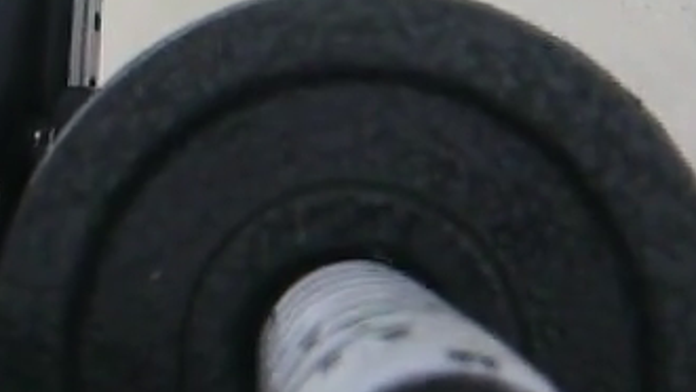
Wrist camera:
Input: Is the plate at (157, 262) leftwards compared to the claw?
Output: Yes
